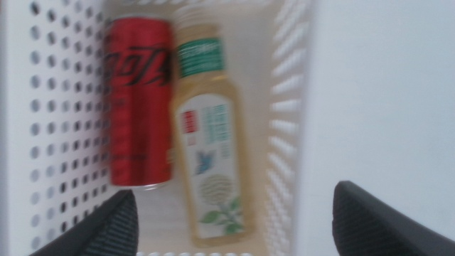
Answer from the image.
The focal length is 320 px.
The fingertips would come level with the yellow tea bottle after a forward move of 4.8 inches.
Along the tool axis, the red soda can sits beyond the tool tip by 5.3 inches.
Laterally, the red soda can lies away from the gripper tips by 2.8 inches to the left.
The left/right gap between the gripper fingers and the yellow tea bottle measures 0.6 inches to the left.
